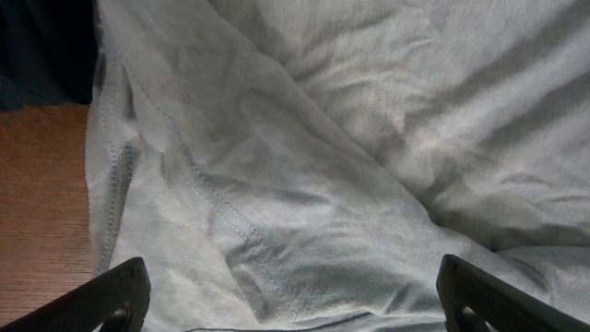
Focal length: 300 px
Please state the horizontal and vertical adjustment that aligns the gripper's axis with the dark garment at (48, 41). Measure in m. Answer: 0.083m to the left, then 0.066m up
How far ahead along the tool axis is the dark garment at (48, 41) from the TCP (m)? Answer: 0.037m
